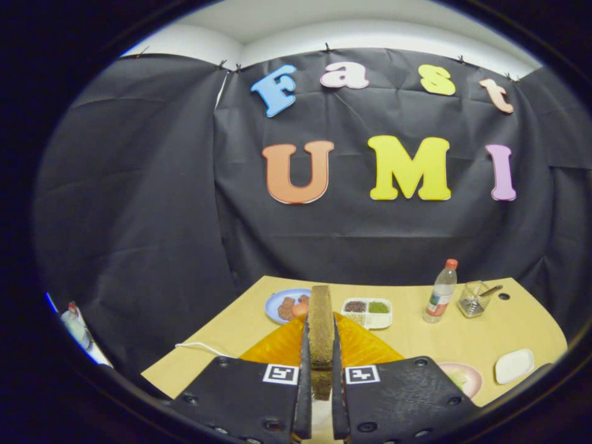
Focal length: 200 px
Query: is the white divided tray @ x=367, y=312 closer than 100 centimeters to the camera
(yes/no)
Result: Yes
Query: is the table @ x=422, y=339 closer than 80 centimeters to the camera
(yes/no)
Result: Yes
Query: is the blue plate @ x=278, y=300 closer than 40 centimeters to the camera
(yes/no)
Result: No
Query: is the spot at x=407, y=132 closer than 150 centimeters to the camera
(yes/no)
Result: Yes
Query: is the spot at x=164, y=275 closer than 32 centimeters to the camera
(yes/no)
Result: No
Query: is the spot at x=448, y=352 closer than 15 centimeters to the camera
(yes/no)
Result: No
